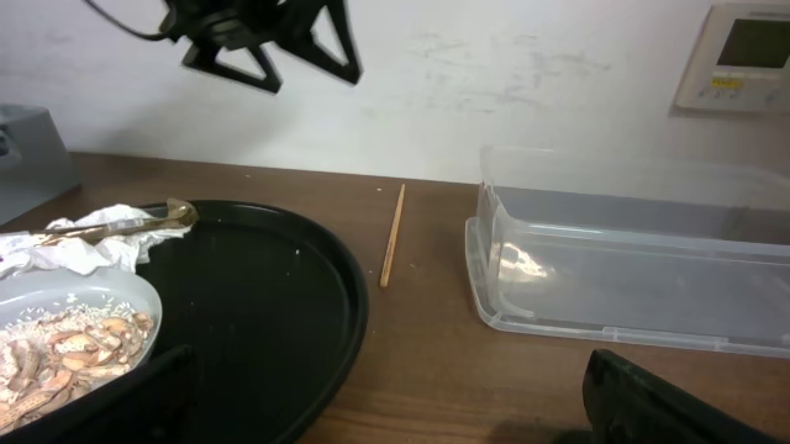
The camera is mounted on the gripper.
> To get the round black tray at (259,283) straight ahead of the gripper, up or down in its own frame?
down
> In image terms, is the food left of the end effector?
yes
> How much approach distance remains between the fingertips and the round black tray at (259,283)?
25.2 cm
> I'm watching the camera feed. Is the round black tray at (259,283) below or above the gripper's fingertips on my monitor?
above
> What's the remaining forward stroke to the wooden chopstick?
42.4 cm
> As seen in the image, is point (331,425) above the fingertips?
no
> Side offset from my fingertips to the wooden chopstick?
right by 0.7 cm
